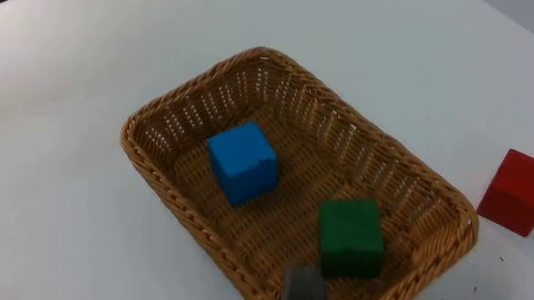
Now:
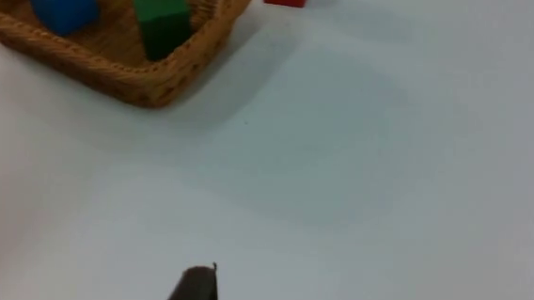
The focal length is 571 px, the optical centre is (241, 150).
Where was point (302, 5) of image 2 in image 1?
[526, 234]
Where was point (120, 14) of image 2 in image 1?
[301, 188]
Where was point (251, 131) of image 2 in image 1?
out of view
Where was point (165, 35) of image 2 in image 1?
[348, 263]
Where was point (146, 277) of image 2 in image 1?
out of view
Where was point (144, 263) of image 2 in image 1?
out of view
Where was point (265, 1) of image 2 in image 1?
[477, 211]
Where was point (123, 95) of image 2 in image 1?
out of view
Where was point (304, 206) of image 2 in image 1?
out of view
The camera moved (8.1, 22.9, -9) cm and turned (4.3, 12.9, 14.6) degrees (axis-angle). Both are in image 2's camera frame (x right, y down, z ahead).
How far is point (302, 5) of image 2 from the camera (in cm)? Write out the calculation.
Same point in image 1: (526, 234)
Lens distortion: small
Corrected for the turn = (526, 234) rotated by (-4.3, -12.9, -14.6) degrees = (398, 215)
Disparity in y = 215 - 5 = 210 px
Pixels from centre = 215 - 150 = 65 px
Depth = (focal length × move down - pixels from centre × move ahead) / disparity = (571 × 22.9 - 65 × (-9)) / 210 = (13075.9 - (-585)) / 210 = 13660.9 / 210 = 65.1 cm
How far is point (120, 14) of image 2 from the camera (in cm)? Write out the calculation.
Same point in image 1: (301, 188)
Lens distortion: small
Corrected for the turn = (301, 188) rotated by (-4.3, -12.9, -14.6) degrees = (186, 231)
Disparity in y = 231 - 14 = 217 px
Pixels from centre = 231 - 150 = 81 px
Depth = (focal length × move down - pixels from centre × move ahead) / disparity = (571 × 22.9 - 81 × (-9)) / 217 = (13075.9 - (-729)) / 217 = 13804.9 / 217 = 63.6 cm
